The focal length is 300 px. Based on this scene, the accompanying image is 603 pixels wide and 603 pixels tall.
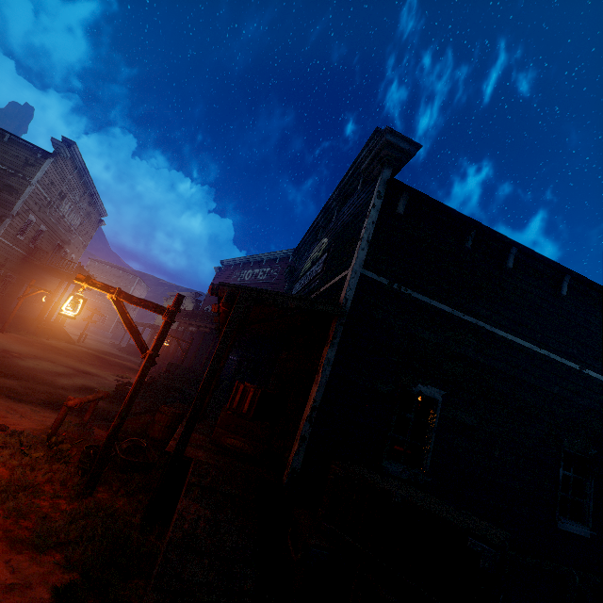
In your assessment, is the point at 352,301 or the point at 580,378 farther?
the point at 580,378

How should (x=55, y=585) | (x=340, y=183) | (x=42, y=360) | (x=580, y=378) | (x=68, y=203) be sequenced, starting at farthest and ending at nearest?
(x=68, y=203) > (x=42, y=360) > (x=340, y=183) > (x=580, y=378) > (x=55, y=585)

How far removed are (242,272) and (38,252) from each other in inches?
623

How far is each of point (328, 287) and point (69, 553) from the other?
5934 mm

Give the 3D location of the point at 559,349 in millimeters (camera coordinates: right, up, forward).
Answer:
(5929, -1095, 6938)

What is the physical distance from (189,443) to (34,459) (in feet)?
7.80

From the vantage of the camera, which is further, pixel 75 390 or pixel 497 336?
pixel 75 390

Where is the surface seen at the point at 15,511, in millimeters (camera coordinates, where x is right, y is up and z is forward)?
(-3438, -2521, 3625)

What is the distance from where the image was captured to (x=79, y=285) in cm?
2669

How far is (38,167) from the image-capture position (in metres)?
19.1

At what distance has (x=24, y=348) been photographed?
48.6 ft

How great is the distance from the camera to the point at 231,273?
31422 millimetres

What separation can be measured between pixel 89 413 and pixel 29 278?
23.3 meters

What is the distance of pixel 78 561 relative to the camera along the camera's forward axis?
317 centimetres

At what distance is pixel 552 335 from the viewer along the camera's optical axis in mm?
6965

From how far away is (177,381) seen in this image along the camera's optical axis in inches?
686

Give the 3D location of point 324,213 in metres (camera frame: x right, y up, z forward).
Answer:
(0.85, 3.24, 11.09)

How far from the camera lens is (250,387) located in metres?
6.34

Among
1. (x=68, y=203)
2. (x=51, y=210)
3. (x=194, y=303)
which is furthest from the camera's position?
(x=194, y=303)

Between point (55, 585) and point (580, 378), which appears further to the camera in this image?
point (580, 378)

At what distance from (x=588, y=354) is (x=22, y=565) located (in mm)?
10510

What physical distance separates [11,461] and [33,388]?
5598 millimetres

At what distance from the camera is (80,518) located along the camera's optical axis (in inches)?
157
